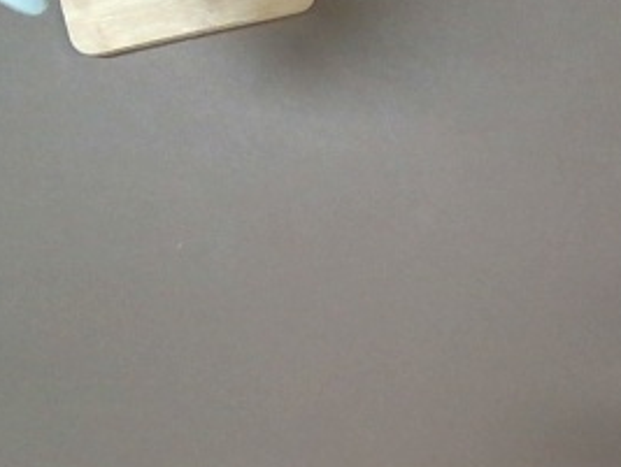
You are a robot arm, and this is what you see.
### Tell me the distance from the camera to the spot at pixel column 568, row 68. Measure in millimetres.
568mm

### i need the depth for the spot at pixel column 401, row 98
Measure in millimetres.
594mm

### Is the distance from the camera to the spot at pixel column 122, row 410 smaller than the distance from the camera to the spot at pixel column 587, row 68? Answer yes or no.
No

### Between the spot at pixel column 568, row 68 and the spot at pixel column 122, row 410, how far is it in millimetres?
382mm

